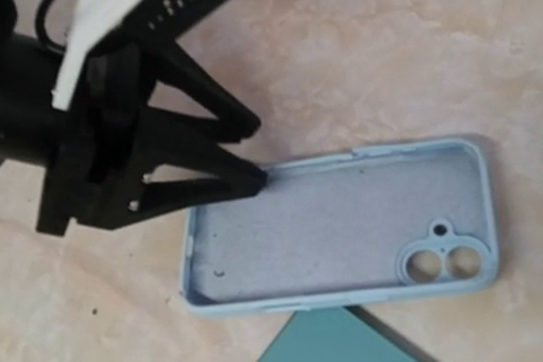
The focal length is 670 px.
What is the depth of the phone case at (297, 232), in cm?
33.2
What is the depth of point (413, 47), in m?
0.352
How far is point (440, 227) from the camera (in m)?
0.306
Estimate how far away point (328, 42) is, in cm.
37.3
